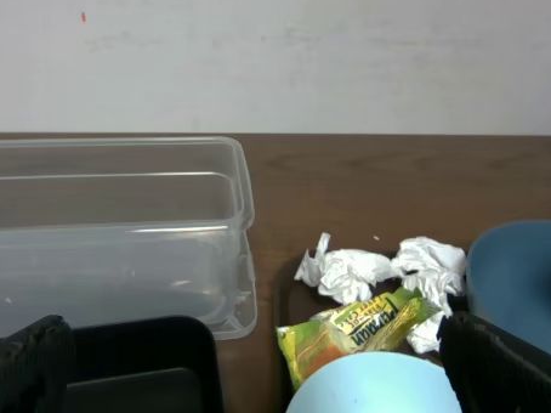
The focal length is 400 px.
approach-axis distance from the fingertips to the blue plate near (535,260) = 8 inches
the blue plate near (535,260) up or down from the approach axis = down
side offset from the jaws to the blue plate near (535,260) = right 10 inches
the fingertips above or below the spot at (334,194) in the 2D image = below
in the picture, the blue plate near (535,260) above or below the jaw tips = above
